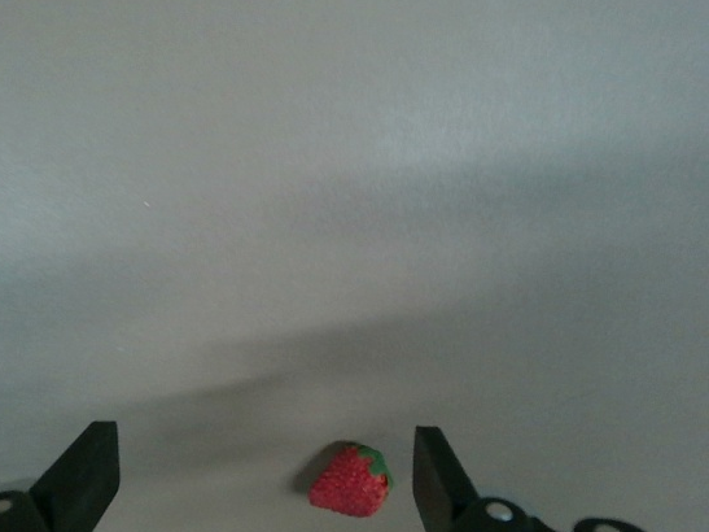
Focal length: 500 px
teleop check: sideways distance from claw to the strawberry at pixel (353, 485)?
1.4in right
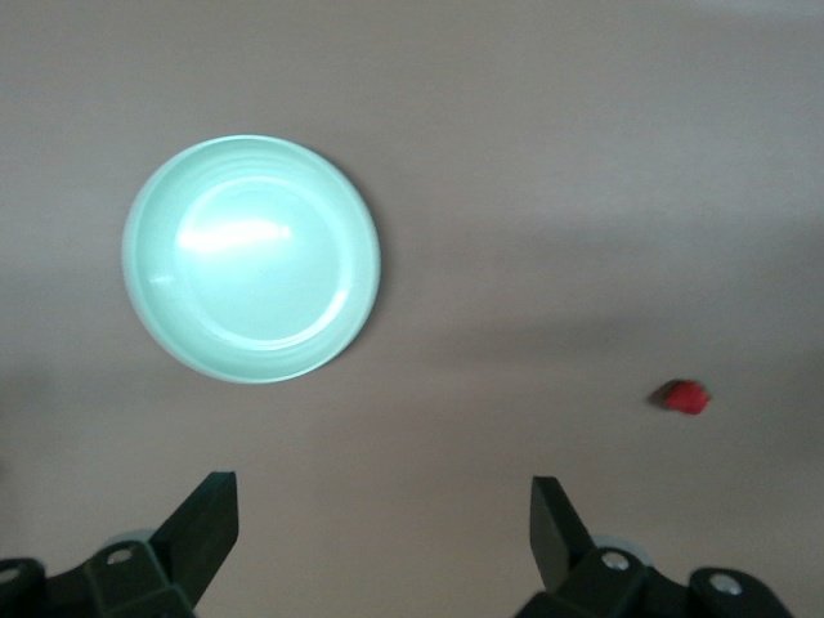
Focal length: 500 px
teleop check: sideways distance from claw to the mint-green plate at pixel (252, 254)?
5.0in left
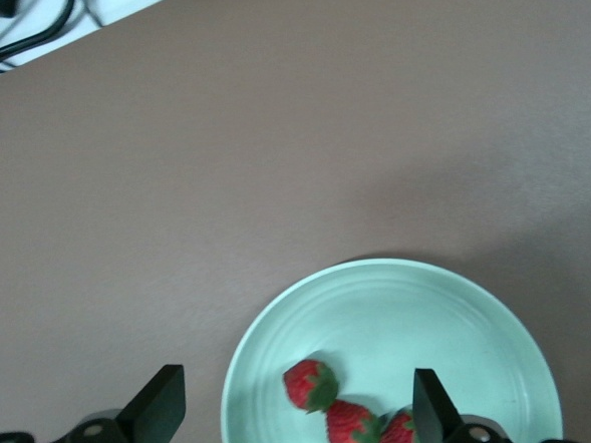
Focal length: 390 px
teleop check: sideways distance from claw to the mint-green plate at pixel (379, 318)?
1.8in right
